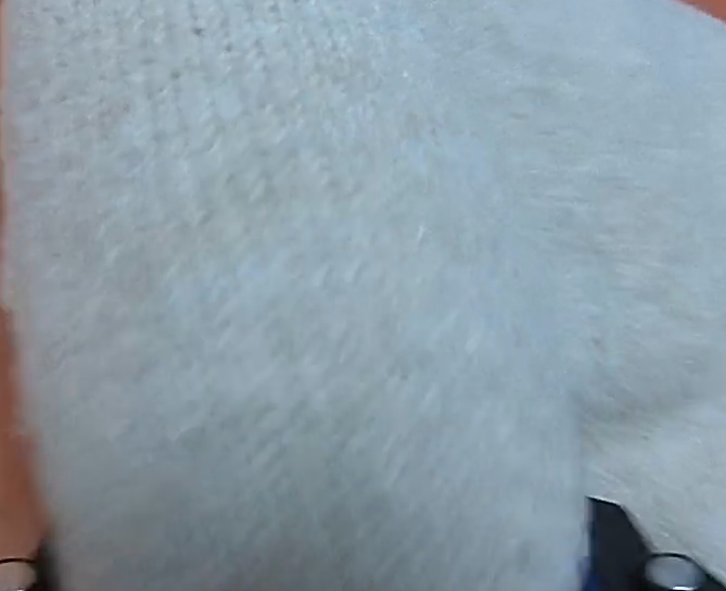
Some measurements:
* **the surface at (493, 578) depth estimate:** 8.1 cm.
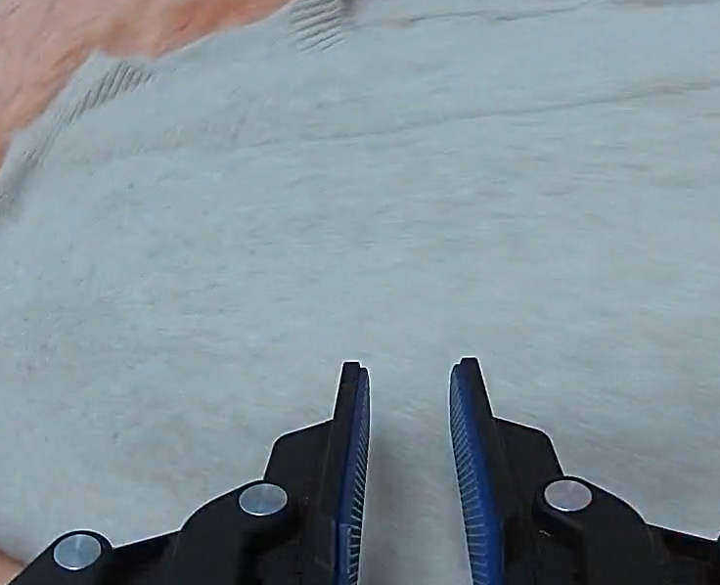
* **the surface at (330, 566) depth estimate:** 7.6 cm.
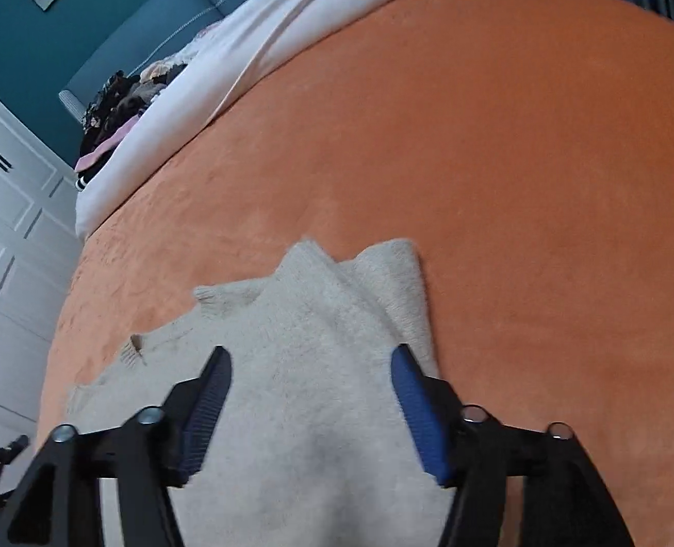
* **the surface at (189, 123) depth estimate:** 76.1 cm.
